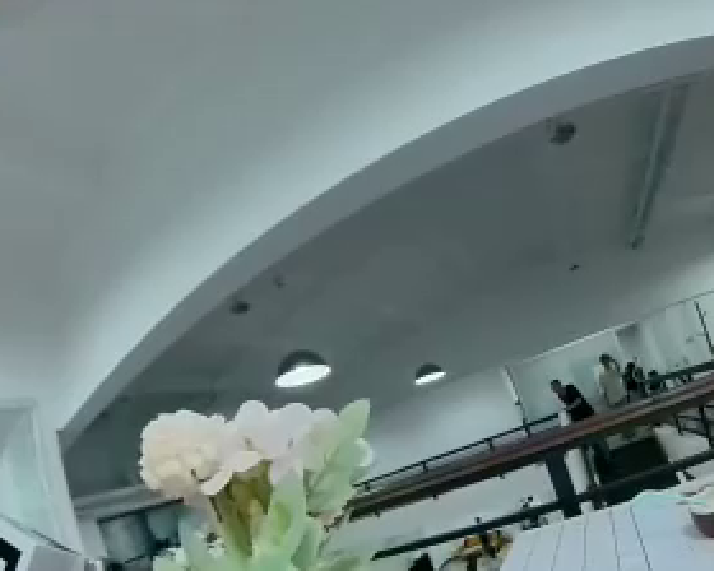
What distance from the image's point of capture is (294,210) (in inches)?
66.94

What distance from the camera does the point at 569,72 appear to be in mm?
1258

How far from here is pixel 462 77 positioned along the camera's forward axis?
1.449 metres

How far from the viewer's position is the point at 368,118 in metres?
1.602

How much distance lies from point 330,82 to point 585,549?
187.9 centimetres

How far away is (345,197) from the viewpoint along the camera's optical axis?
169.0 cm

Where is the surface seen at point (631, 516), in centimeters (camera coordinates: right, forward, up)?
(58.3, 59.1, -49.4)

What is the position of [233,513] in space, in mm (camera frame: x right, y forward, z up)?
(-67, 172, -103)

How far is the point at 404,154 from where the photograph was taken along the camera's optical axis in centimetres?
153.7

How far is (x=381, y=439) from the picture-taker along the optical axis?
16.032ft

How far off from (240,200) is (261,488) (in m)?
1.806

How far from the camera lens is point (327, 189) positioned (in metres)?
1.636

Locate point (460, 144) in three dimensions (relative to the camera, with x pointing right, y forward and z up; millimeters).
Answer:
(373, 1529, 571)

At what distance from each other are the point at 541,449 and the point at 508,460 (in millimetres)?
116

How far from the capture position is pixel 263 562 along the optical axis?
15.1cm
